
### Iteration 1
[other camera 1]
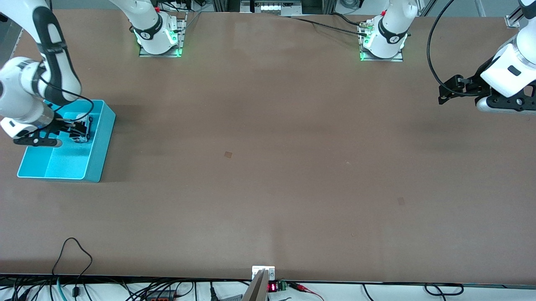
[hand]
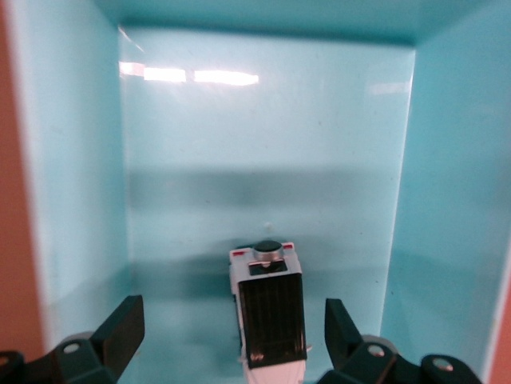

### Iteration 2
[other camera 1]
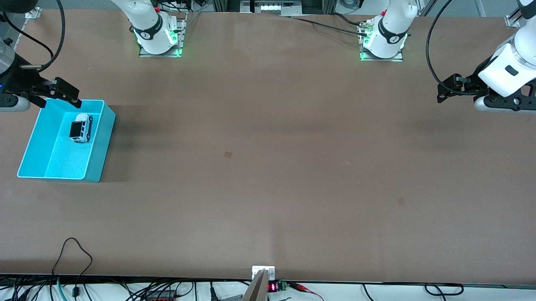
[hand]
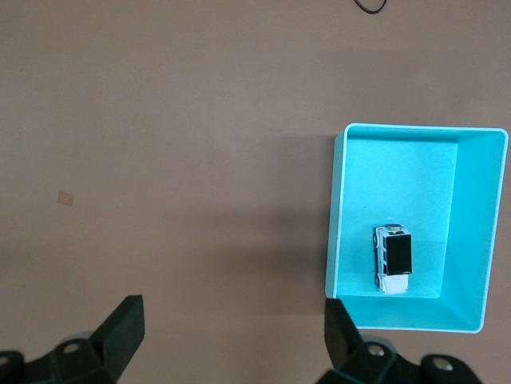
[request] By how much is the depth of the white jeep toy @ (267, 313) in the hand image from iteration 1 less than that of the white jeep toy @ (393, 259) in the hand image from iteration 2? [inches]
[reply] 12.5 in
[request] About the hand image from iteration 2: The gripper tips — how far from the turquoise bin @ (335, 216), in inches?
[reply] 14.4 in
